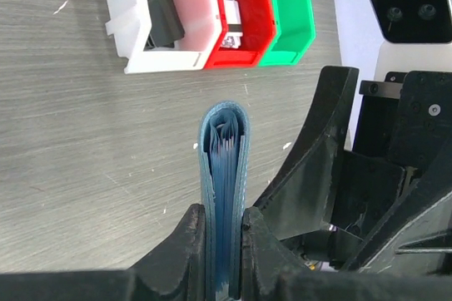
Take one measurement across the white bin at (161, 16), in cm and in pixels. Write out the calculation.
Real size ≈ 13.2 cm
Edges: (111, 19), (219, 13)
Apparent size = √((219 - 111)² + (19 - 13)²) = 108 px
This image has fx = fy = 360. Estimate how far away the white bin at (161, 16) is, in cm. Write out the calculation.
Distance from the camera = focal length · real size / apparent size = 360 · 13.2 / 108 = 44.0 cm
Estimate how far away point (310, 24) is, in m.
0.63
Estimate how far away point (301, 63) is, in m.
0.74
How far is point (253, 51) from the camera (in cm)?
56.0
